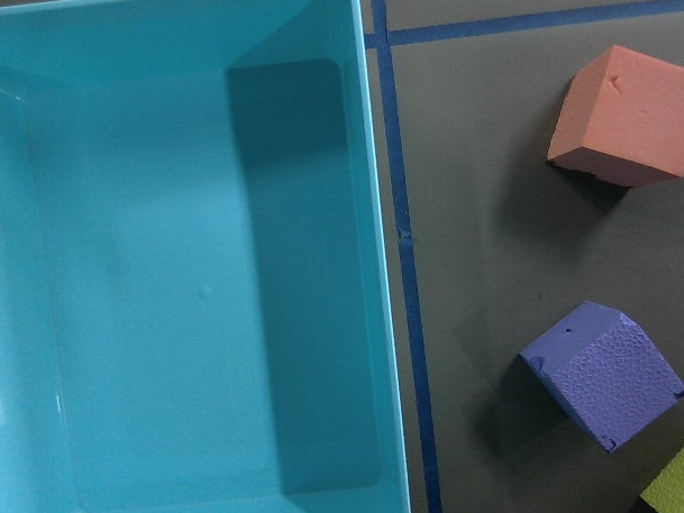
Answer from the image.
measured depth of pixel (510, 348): 14.4 in
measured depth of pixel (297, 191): 14.2 in
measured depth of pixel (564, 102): 13.9 in
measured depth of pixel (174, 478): 14.7 in
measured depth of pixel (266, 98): 14.0 in
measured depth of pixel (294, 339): 14.4 in
